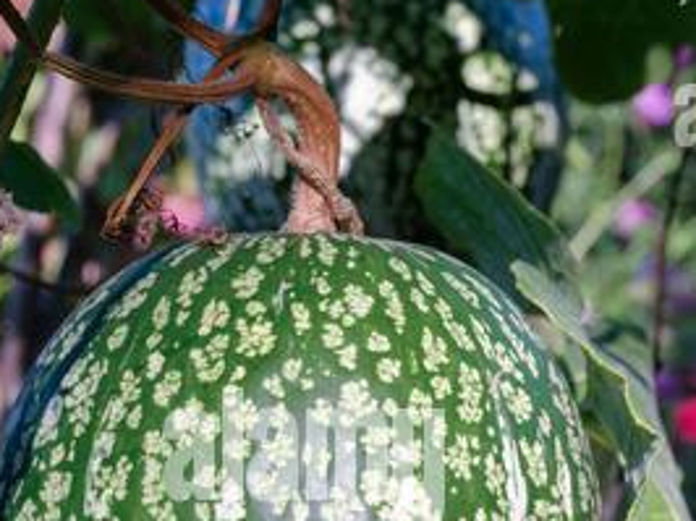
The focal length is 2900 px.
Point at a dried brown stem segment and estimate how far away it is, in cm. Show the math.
Position in the image: (310, 145)
Endpoints: (265, 43), (336, 231)
Size in pixels = √((336 - 265)² + (231 - 43)²) = 201 px
True size ≈ 6.3 cm
Depth = focal length × true size / size in pixels = 2900 × 6.3 / 201 = 90.9 cm
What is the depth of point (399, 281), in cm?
90.0
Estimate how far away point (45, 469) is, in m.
0.89
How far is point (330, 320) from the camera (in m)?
0.88
